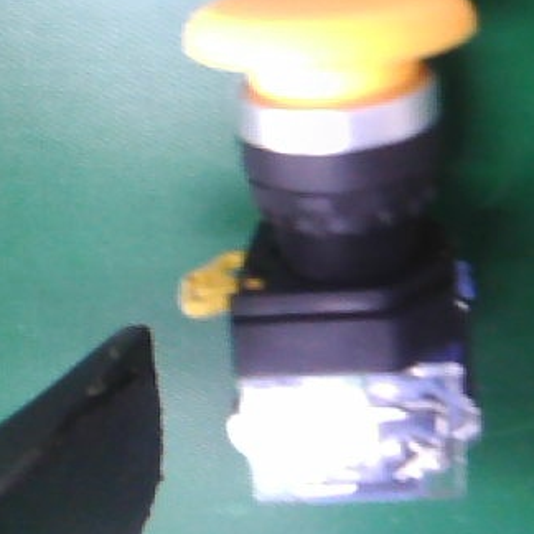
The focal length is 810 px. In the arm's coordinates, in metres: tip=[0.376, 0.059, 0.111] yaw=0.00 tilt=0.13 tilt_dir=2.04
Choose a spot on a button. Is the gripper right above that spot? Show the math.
Button: at (345, 229)
Where the gripper would land: (409, 366)
Error right in the picture ≈ -0.009 m
Error up in the picture ≈ 0.021 m
Picture right, in the arm's axes = (cos(yaw), sin(yaw)) = (cos(0.00), sin(0.00)) = (1.000, 0.000)
Picture up, in the arm's axes = (-sin(yaw), cos(yaw)) = (0.000, 1.000)
Move = error right × picture right + error up × picture up = -0.009 × (1.000, 0.000) + 0.021 × (0.000, 1.000) = (-0.009, 0.021) m
Target = tip + move = (0.376, 0.059) + (-0.009, 0.021) = (0.367, 0.080) m
Length of the move = √((-0.009)² + 0.021²) = 0.023 m
Lined up (within 0.02 m)? 0.023 ≥ 0.02, so no
